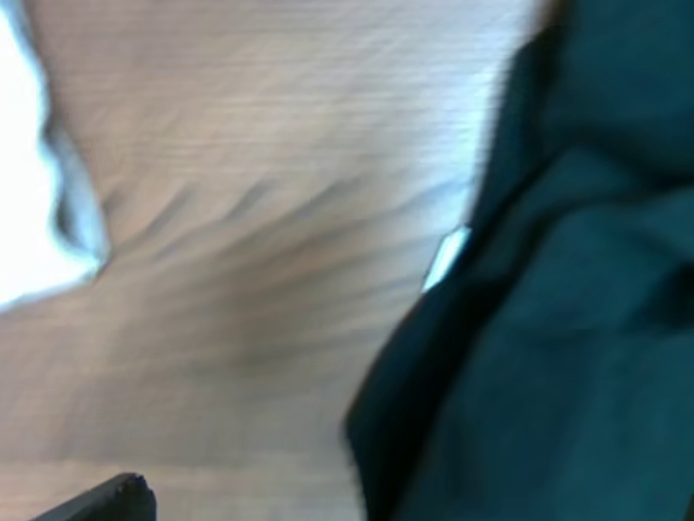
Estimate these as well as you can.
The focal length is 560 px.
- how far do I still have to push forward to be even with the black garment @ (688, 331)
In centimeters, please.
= 14
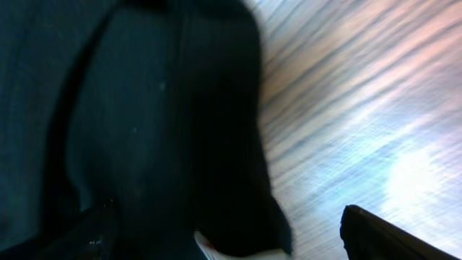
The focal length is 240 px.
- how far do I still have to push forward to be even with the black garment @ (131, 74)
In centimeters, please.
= 6
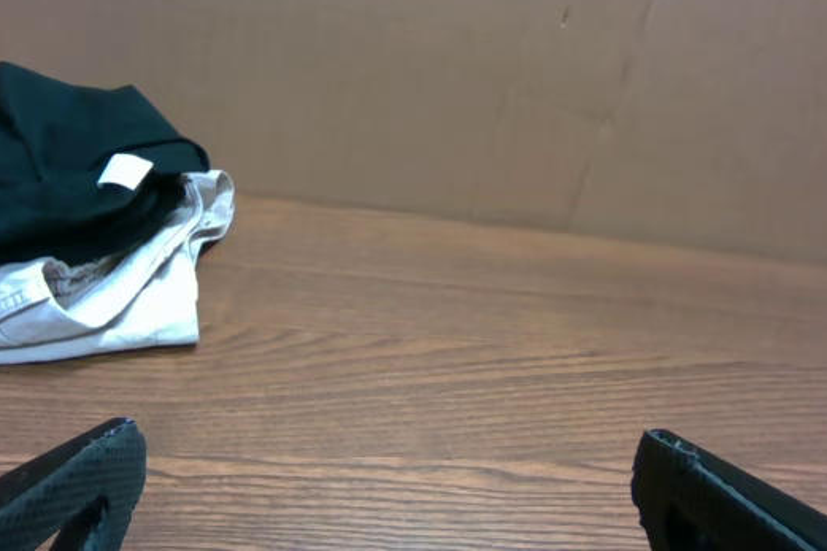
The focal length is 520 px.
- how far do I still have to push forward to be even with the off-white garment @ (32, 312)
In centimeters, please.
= 18
